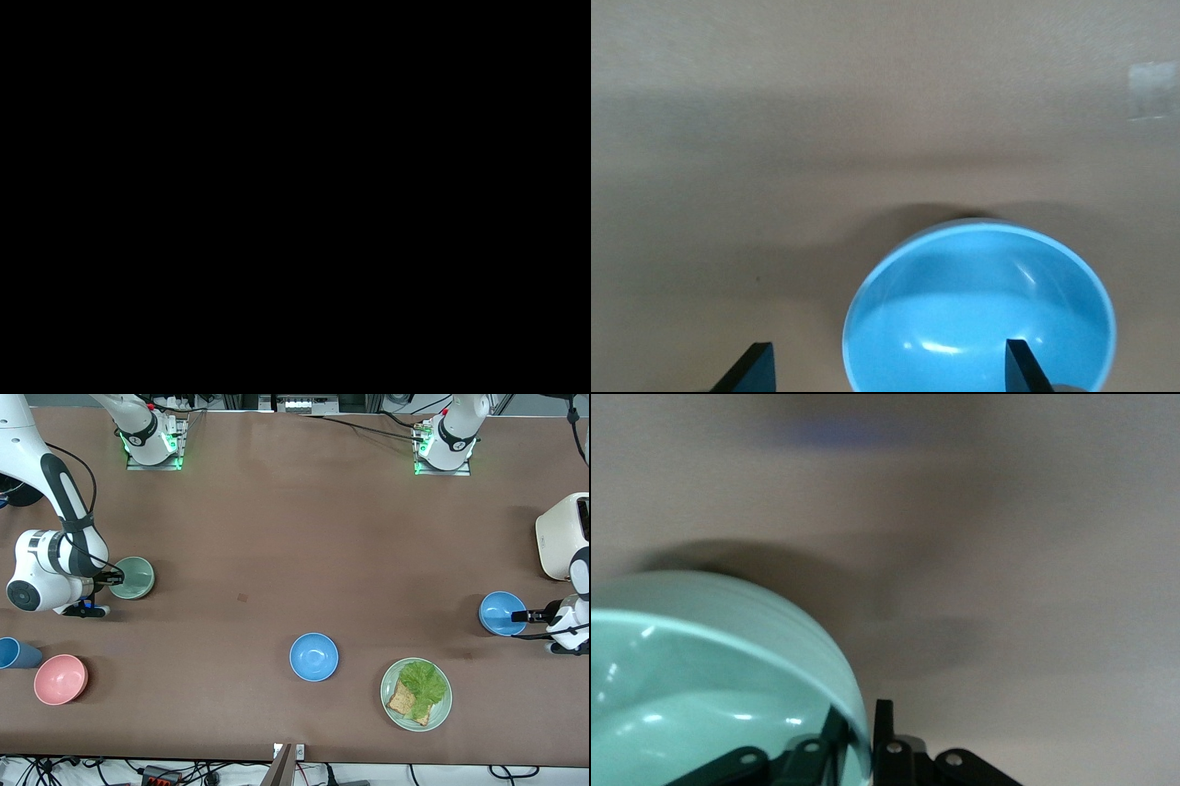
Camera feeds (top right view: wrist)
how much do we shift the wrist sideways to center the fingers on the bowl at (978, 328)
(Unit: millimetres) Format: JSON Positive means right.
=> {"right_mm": 49}
